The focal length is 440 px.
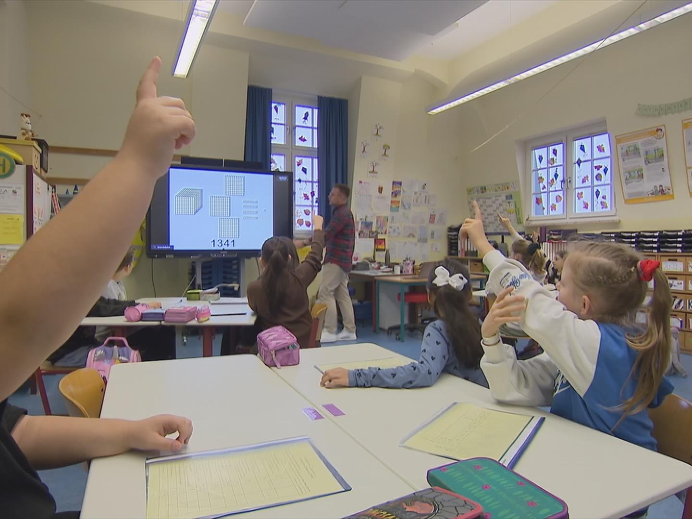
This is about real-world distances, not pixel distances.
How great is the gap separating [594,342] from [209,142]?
490cm

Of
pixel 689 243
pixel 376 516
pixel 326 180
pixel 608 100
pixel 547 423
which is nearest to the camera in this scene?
pixel 376 516

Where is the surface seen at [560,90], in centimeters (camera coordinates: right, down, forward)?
(272, -214, 550)

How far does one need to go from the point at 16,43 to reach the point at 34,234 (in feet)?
16.8

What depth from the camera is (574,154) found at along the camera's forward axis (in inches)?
222

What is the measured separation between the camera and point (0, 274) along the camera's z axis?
381 mm

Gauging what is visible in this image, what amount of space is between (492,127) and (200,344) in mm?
5029

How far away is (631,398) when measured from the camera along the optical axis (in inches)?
42.6

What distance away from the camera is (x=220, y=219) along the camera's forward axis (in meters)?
4.66

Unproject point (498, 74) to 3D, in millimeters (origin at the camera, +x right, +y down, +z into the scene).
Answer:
(1709, -2062, 4875)

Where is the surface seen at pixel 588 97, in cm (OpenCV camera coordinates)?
(290, -194, 518)

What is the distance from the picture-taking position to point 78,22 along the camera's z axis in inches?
185

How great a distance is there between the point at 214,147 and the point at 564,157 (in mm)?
4455

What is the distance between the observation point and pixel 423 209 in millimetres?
6789

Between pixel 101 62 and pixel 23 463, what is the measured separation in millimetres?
5157

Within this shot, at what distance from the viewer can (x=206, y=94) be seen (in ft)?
16.9

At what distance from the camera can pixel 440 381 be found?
1.47 metres

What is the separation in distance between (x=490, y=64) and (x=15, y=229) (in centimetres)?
518

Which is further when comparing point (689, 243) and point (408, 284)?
point (408, 284)

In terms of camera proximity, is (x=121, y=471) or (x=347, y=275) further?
(x=347, y=275)

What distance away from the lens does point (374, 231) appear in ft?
20.9

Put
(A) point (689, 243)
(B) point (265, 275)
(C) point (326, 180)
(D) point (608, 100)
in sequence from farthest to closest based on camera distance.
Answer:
1. (C) point (326, 180)
2. (D) point (608, 100)
3. (A) point (689, 243)
4. (B) point (265, 275)

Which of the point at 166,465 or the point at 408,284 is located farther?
the point at 408,284
